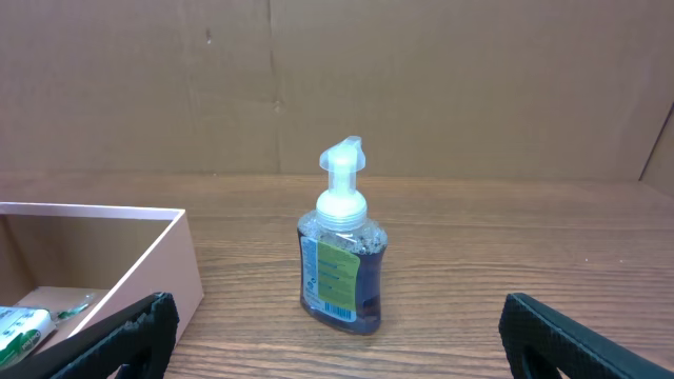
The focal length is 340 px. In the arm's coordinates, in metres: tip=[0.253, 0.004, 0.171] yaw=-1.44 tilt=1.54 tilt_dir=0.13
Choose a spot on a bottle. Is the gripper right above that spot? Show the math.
Bottle: at (342, 238)
Going straight down, the gripper lands: below the picture
Error right in the picture ≈ 0.007 m
Error up in the picture ≈ 0.159 m
Picture right, in the arm's axes = (cos(yaw), sin(yaw)) = (cos(-1.44), sin(-1.44)) = (0.130, -0.991)
Picture up, in the arm's axes = (-sin(yaw), cos(yaw)) = (0.991, 0.130)
Move = error right × picture right + error up × picture up = 0.007 × (0.130, -0.991) + 0.159 × (0.991, 0.130) = (0.158, 0.014) m
Goal = tip + move = (0.253, 0.004) + (0.158, 0.014) = (0.411, 0.018) m
Length of the move = √(0.158² + 0.014²) = 0.159 m
Lined up (within 0.02 m)? 0.159 ≥ 0.02, so no
